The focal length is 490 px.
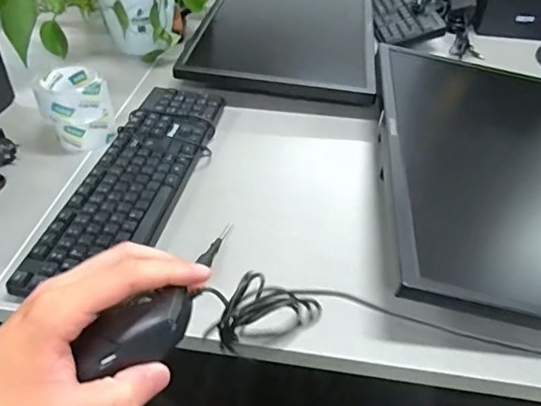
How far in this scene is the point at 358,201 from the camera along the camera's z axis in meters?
0.663

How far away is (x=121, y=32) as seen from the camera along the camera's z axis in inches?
36.20

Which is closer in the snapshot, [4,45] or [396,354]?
[396,354]

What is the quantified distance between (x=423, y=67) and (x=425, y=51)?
71mm

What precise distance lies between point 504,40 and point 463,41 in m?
0.132

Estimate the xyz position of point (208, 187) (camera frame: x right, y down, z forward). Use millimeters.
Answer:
(-85, -21, 659)

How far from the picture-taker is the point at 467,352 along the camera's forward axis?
1.587ft

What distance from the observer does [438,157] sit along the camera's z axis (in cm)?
115.4

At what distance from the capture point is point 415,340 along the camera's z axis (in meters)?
0.487

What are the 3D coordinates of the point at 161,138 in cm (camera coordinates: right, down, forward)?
(-15.8, -9.4, 70.3)

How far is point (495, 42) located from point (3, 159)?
99.8cm

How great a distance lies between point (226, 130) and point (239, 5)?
0.945 meters

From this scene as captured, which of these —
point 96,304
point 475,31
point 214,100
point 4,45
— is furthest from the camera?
point 475,31

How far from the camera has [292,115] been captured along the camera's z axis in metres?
0.811

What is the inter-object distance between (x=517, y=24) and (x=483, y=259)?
1.658ft

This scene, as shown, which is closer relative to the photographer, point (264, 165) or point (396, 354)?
point (396, 354)

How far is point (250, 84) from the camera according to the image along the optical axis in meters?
0.855

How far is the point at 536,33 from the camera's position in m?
1.056

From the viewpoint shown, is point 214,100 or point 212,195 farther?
point 214,100

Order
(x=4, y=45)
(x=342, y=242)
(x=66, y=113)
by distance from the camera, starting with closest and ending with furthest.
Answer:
(x=342, y=242) < (x=66, y=113) < (x=4, y=45)

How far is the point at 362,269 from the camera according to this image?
56.6cm

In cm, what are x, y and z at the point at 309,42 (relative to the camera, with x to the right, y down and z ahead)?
(13.2, -54.1, 164.8)

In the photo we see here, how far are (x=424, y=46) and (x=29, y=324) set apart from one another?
0.998m
